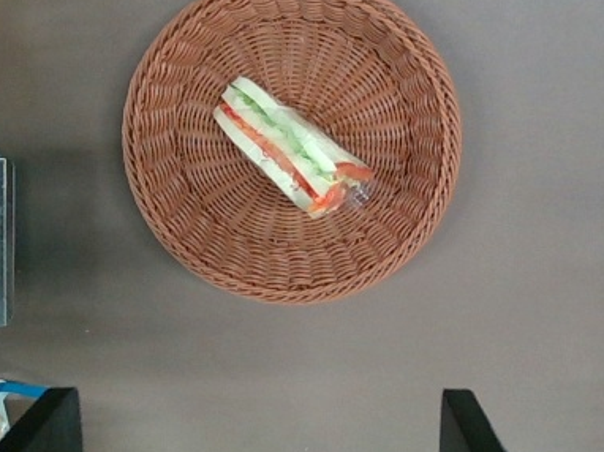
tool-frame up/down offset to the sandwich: 0.04 m up.
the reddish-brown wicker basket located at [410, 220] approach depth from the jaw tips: 0.40 m.
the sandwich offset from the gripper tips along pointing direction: 0.34 m.
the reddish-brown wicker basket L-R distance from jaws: 0.11 m to the right.
